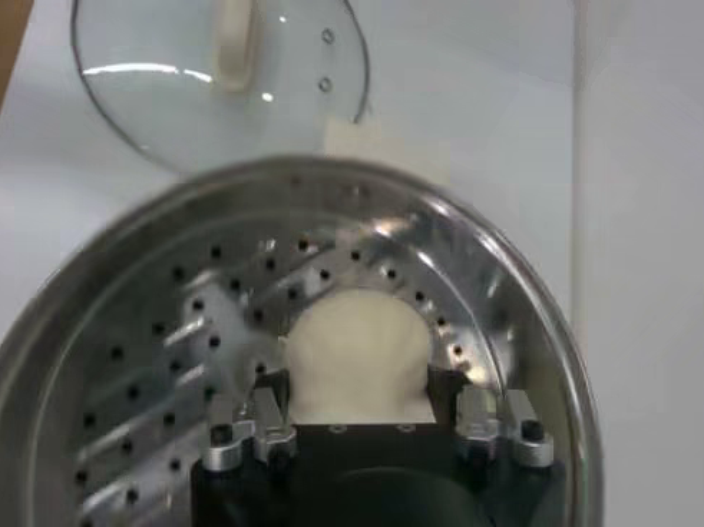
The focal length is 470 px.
I'd like the distance from the camera to the spot at <456, 175>. -> 52 centimeters.
Locate the steel basket and estimate the distance from the camera (centimetres). It may not be in the frame, in which case answer "none". -> <165, 358>, 26 centimeters
